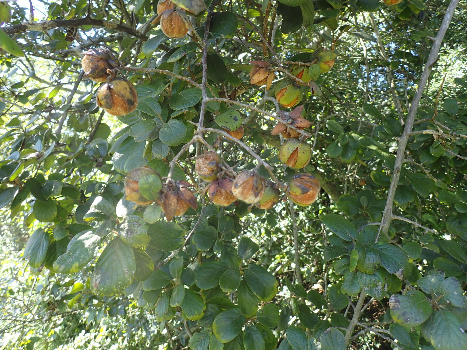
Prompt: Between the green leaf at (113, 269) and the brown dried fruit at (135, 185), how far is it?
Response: 2.6in.

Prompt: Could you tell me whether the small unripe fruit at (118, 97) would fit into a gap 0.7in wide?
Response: No.

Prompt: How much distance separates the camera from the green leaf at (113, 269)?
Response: 10.8in.

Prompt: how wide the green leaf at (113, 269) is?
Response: 1.1in.

